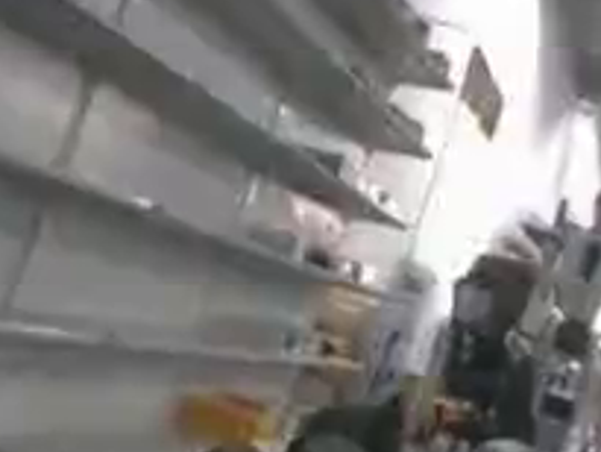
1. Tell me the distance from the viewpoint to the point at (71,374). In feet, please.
9.6 feet
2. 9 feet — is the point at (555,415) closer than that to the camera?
Nope
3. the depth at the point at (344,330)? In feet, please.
15.6 feet
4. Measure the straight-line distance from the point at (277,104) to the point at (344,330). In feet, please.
5.2 feet
